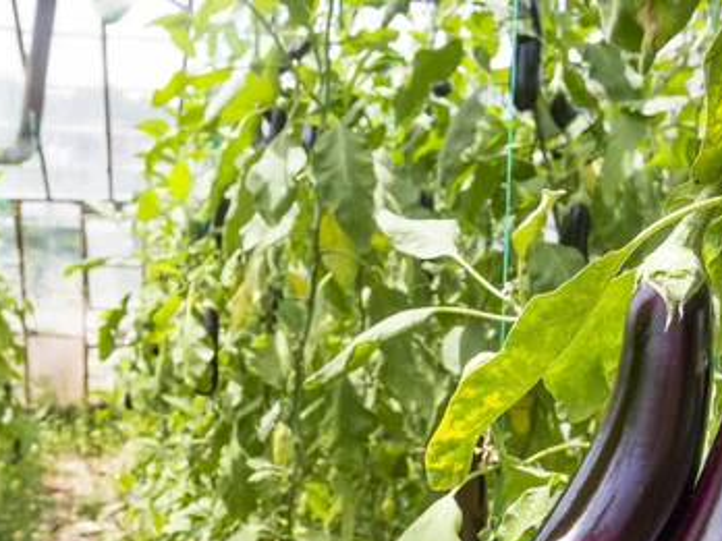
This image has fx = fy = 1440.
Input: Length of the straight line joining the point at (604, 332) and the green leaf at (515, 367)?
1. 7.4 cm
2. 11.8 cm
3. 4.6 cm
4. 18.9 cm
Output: 1
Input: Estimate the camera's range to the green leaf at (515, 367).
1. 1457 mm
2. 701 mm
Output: 2
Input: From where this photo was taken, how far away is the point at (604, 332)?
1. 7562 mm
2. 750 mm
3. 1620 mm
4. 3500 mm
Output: 2
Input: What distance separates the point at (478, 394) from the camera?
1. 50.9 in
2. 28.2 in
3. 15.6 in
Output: 2
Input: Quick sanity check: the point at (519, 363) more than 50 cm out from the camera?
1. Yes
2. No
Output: 1
